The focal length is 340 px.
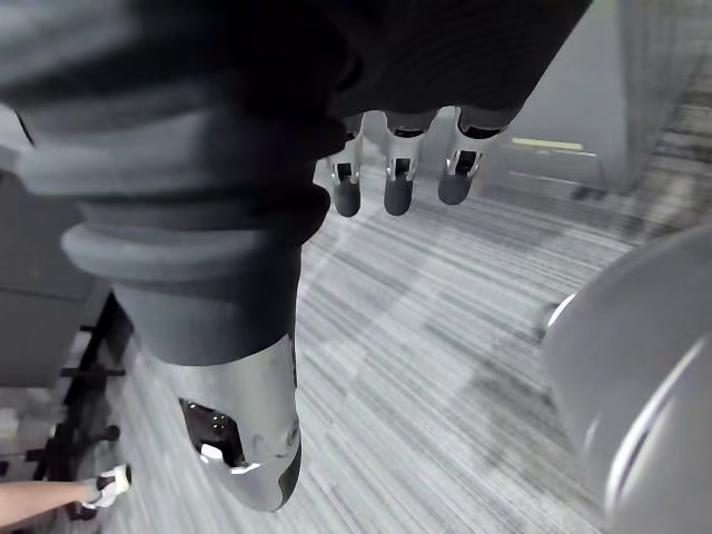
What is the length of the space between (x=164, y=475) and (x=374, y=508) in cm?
86.4

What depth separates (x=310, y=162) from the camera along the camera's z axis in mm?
55

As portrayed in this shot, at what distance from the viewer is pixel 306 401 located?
2.695 ft

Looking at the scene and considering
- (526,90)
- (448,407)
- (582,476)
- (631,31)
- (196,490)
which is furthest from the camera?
(196,490)

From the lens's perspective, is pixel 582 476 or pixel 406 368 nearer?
pixel 582 476

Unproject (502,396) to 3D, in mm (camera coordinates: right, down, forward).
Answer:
(256, 196, 564)

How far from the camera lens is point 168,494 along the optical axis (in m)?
1.103

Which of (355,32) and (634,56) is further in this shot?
(634,56)

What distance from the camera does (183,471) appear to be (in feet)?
3.539

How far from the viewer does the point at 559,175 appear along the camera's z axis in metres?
0.531

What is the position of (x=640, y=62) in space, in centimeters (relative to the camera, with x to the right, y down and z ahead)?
(27.1, -20.4, 30.8)

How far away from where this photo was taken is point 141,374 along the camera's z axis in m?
1.388

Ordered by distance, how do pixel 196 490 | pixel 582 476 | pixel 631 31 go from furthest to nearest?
1. pixel 196 490
2. pixel 582 476
3. pixel 631 31

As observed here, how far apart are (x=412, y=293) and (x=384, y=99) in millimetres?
649

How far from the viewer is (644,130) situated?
413 millimetres

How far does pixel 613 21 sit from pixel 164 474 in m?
1.496

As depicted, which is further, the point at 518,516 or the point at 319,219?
the point at 518,516

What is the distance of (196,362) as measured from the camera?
0.060 meters

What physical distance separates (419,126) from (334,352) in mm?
716

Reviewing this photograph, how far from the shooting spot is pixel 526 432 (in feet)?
1.745

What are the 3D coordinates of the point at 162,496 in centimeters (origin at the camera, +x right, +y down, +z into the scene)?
(-63.3, 73.3, 112.5)

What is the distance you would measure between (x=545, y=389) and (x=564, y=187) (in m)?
0.335

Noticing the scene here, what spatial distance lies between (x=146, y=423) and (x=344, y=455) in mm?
973
